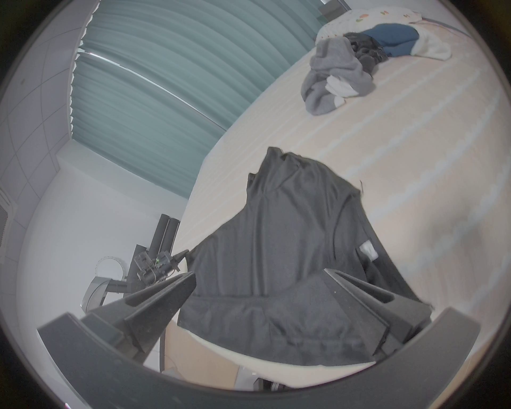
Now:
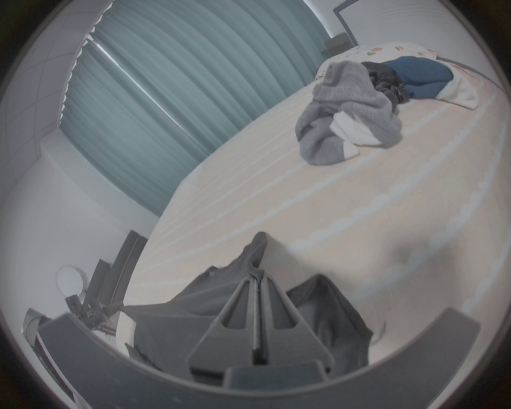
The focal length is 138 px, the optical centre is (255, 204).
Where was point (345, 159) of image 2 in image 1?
[336, 107]
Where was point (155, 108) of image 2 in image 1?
[166, 97]
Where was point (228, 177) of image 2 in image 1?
[252, 139]
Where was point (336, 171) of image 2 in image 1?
[331, 116]
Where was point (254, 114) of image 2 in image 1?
[262, 86]
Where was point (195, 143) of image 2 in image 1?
[211, 122]
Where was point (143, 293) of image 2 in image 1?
[191, 246]
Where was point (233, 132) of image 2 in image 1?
[246, 105]
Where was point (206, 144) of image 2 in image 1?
[222, 121]
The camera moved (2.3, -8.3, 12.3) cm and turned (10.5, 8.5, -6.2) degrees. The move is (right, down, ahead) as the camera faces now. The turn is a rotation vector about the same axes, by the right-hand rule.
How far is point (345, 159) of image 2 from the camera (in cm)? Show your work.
Match in image 1: (336, 107)
Lens distortion: too large to triangulate
Depth by eye ≈ 19.6 cm
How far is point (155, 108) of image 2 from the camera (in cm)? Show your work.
Match in image 1: (166, 97)
Lens distortion: too large to triangulate
Depth by eye ≈ 106.6 cm
